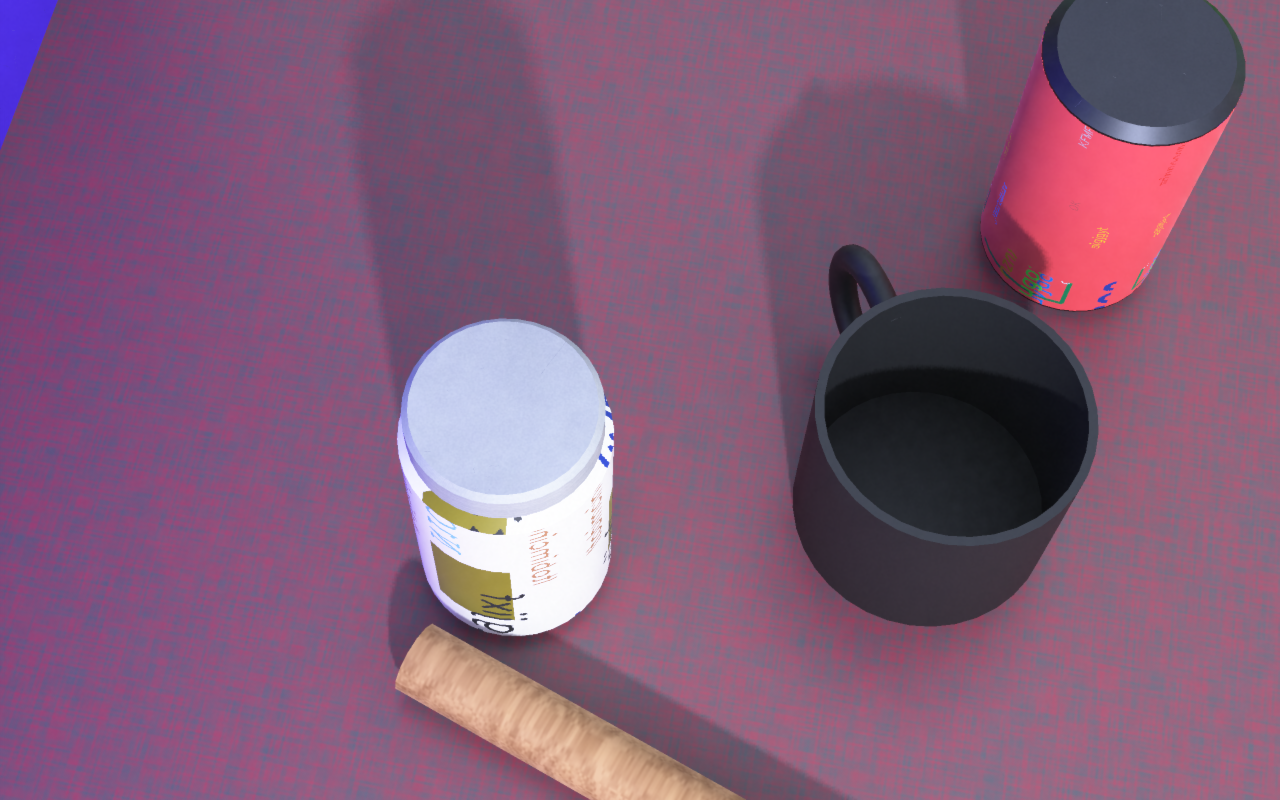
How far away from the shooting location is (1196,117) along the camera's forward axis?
2.076 feet

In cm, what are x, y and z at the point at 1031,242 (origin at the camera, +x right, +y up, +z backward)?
(13.9, 5.6, -70.7)

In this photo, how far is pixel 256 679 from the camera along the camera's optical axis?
26.53 inches

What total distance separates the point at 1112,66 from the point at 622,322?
200mm

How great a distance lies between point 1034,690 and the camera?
2.225 feet

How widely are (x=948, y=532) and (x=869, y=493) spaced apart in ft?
0.100

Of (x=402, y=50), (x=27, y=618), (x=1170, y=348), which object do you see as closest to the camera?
(x=27, y=618)

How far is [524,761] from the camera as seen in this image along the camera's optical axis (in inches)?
25.60

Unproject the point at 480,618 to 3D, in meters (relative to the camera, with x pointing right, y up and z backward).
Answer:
(-0.053, -0.073, -0.665)

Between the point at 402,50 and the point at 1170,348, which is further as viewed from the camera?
the point at 402,50

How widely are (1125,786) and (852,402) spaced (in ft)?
0.528

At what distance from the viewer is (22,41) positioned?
0.762 metres

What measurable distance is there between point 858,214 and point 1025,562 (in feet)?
0.544

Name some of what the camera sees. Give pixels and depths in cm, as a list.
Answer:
- jar [509, 474]: 57.8 cm
- mug [937, 447]: 71.1 cm

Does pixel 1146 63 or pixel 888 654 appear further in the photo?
pixel 888 654

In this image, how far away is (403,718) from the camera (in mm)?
669

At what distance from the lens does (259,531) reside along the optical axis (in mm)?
697

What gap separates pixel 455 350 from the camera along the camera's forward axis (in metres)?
0.594
